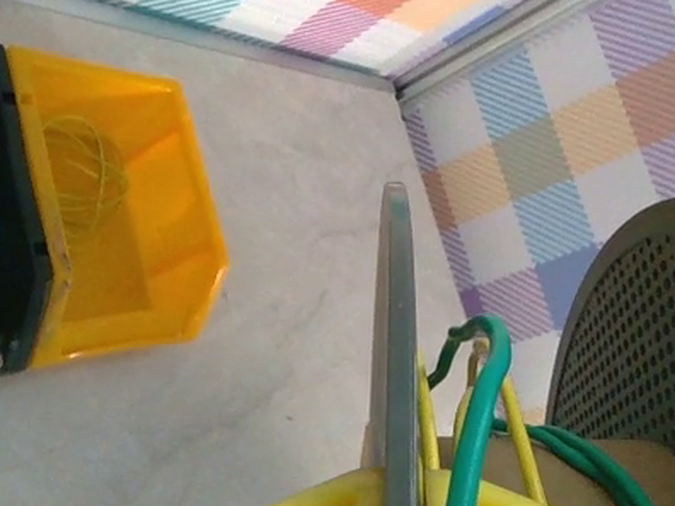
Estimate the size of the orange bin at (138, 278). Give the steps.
Real size: about 18.1 cm
Edge pixels: (111, 69), (133, 348)
Size in the image = sqrt((133 - 111)^2 + (348 - 69)^2) = 280 px
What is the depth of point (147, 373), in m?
0.470
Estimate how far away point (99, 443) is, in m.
0.426
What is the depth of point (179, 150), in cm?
46.9
